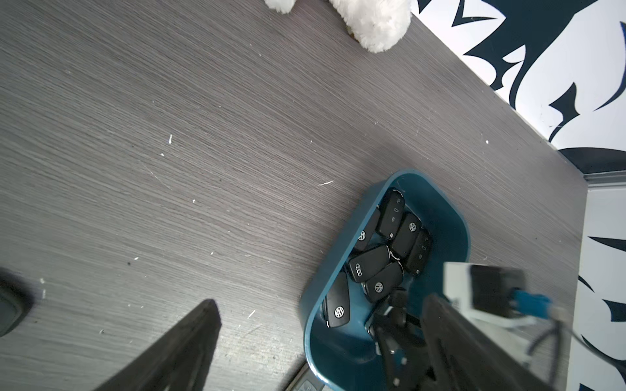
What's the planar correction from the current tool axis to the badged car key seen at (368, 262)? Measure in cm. 6.9 to the right, 12.5 down
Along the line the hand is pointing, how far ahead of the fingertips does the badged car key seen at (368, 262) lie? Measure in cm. 15.6
